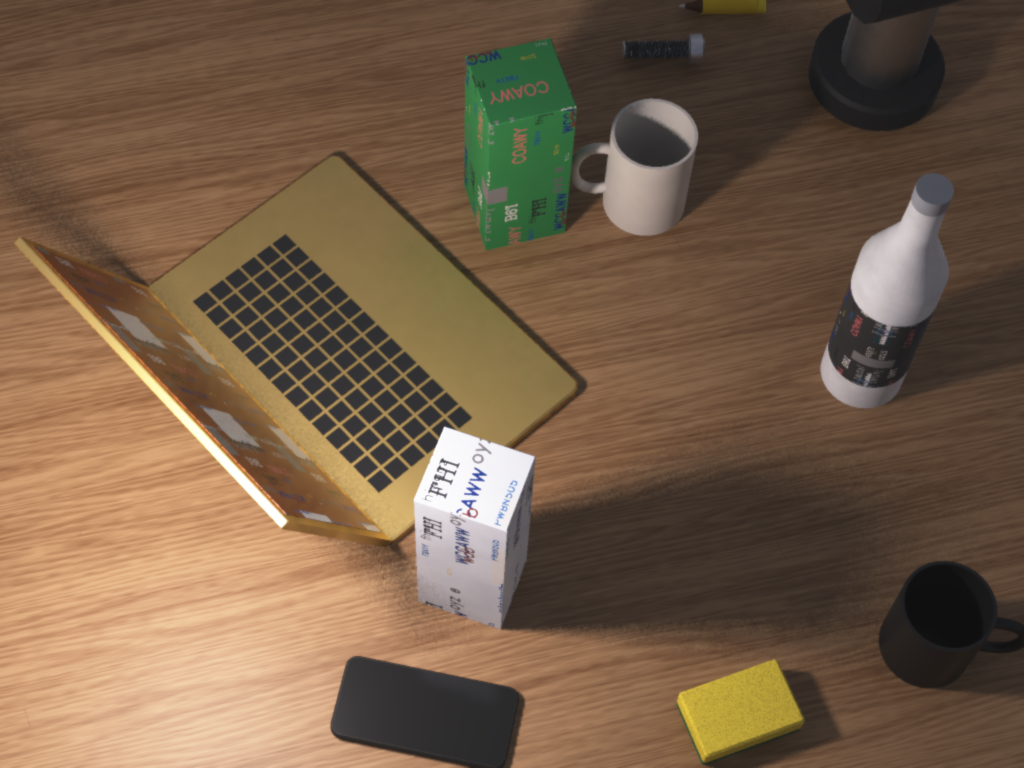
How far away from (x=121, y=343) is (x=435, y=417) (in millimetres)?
313

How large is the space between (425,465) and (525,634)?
0.178 metres

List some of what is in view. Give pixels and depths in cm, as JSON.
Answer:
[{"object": "box", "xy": [518, 142], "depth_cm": 165.8}, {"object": "mug", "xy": [945, 621], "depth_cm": 163.2}]

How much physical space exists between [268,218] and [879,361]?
58.8 centimetres

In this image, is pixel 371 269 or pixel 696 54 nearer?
pixel 371 269

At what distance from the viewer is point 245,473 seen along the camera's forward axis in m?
1.468

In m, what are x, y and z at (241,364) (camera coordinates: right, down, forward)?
(-0.247, -0.018, 1.722)

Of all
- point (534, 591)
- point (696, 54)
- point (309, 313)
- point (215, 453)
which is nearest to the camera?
point (215, 453)

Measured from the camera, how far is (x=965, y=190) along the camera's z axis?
1.851 m

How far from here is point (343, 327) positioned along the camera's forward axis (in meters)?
1.742

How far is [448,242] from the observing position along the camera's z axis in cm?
180.5

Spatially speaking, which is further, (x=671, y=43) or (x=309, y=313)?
(x=671, y=43)

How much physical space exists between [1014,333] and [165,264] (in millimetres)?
803

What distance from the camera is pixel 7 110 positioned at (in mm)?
1863

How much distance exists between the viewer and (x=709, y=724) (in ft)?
5.118

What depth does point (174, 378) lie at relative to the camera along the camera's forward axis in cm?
154.7

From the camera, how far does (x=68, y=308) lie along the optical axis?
5.769 feet

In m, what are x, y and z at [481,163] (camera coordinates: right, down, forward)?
(-0.028, -0.200, 1.710)
